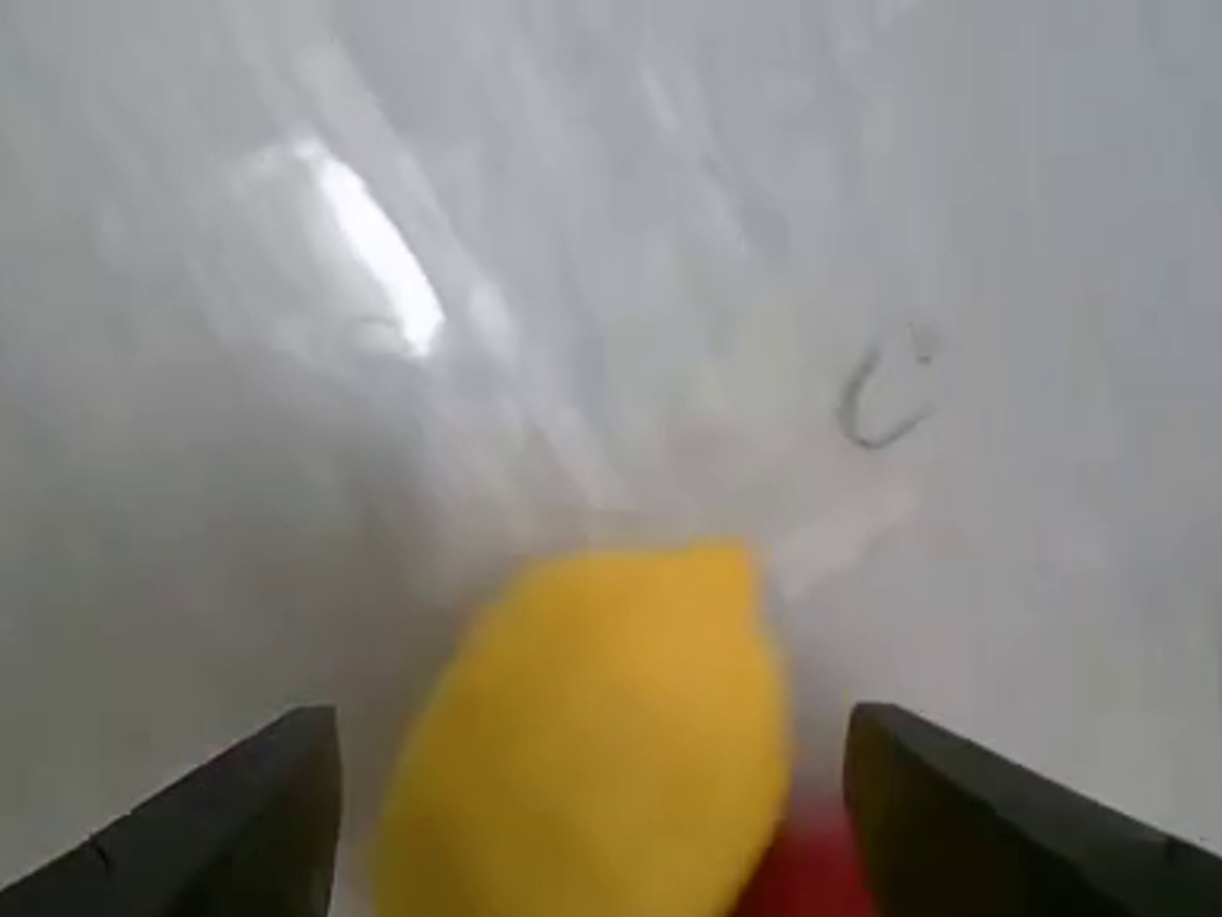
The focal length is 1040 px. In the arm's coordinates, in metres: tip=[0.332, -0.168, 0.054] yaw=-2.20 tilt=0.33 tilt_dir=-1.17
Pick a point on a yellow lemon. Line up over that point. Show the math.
Yellow lemon: pixel (590, 781)
Spot straight below the gripper: (578, 737)
Gap right in the image ≈ 0.001 m
Gap up in the image ≈ -0.004 m
Image right, in the arm's axes = (cos(yaw), sin(yaw)) = (cos(-2.20), sin(-2.20)) = (-0.589, -0.808)
Image up, in the arm's axes = (-sin(yaw), cos(yaw)) = (0.808, -0.589)
Move = gap right × image right + gap up × image up = 0.001 × (-0.589, -0.808) + (-0.004) × (0.808, -0.589) = (-0.004, 0.002) m
Target = tip + move = (0.332, -0.168) + (-0.004, 0.002) = (0.328, -0.166) m
Length of the move = √((-0.004)² + 0.002²) = 0.004 m
Lined up before the move (within 0.02 m)? 0.004 < 0.02, so yes
